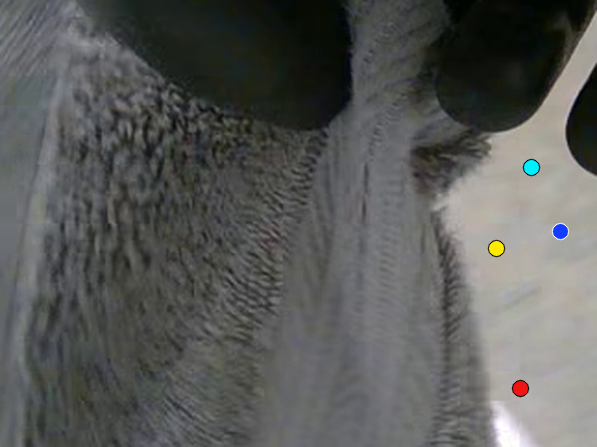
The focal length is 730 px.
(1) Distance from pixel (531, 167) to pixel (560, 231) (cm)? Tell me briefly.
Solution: approx 9.7 centimetres
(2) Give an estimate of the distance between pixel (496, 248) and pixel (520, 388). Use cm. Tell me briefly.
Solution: The distance is about 16.2 centimetres.
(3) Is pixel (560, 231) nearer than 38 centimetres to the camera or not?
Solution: no
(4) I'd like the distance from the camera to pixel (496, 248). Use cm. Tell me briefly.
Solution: Pixel (496, 248) sits about 79.6 centimetres away.
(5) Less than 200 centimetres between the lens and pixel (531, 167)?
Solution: yes
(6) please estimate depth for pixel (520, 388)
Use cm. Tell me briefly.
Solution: Roughly 70.9 centimetres from the viewpoint.
